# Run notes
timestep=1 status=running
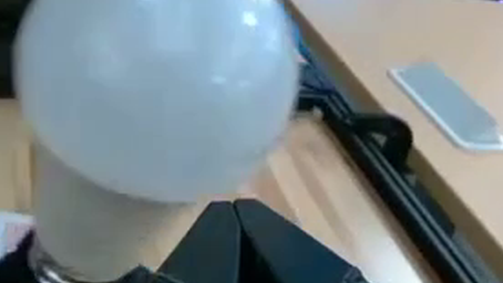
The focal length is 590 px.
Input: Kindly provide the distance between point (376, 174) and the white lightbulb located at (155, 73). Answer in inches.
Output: approx. 21 inches
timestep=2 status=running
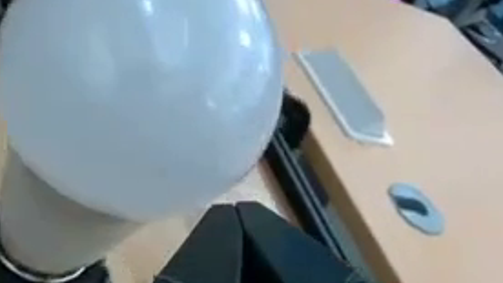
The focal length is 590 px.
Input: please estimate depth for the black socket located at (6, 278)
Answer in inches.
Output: approx. 6 inches
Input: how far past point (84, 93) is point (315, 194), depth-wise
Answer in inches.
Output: approx. 22 inches
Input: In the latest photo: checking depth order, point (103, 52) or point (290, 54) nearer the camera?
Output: point (103, 52)
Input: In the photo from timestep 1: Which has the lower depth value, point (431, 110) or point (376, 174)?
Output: point (376, 174)
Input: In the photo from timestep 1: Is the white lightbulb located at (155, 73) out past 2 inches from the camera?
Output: yep
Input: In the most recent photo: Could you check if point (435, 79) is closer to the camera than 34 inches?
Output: nope
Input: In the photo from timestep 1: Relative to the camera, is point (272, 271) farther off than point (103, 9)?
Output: nope
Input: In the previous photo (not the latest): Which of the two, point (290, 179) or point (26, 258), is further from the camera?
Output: point (290, 179)
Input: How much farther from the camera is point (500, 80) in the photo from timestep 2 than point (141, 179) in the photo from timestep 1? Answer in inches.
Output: 48 inches
